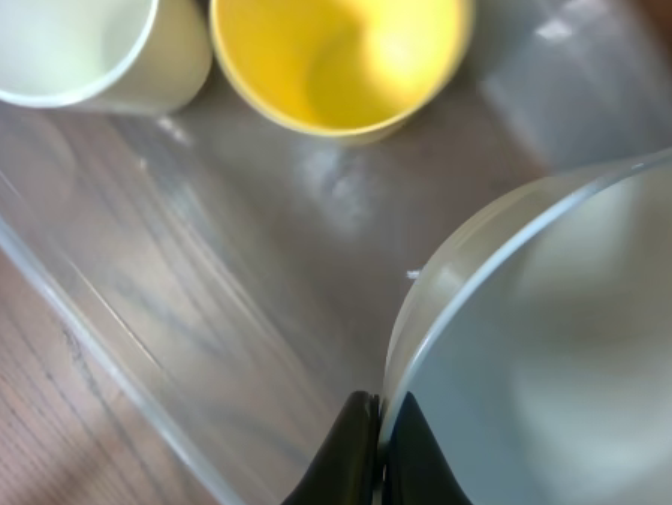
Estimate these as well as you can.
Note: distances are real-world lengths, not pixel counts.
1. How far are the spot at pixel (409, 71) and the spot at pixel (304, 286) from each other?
11.9 centimeters.
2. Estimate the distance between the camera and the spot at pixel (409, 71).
23.3 centimeters.
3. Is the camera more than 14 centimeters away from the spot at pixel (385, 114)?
Yes.
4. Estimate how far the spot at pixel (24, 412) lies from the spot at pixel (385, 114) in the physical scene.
25.0 centimeters.
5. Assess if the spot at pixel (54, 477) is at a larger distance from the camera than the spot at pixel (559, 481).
Yes.
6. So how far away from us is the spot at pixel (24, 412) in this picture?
27.6 centimeters.
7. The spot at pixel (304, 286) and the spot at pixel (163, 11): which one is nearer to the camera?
The spot at pixel (163, 11).
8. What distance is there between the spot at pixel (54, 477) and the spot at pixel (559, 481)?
26.9 centimeters.
